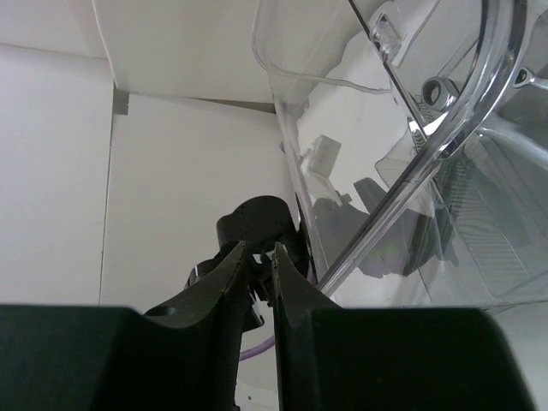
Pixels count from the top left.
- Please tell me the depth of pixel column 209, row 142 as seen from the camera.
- It's 100.4 centimeters away.
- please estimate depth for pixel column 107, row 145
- Close to 88.0 centimeters.
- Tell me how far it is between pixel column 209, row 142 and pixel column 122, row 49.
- Just about 34.1 centimeters.
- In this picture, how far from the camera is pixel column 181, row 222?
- Its depth is about 95.1 centimeters.
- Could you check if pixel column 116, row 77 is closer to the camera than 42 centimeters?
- No
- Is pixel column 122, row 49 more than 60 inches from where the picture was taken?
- No
